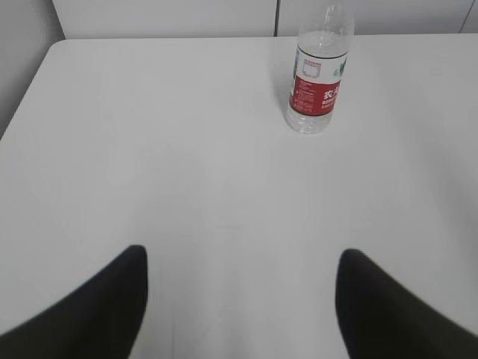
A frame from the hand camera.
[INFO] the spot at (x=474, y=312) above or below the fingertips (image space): below
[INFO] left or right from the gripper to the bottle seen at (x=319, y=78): right
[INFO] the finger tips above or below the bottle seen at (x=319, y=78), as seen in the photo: below
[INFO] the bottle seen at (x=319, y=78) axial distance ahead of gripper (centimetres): 35.2
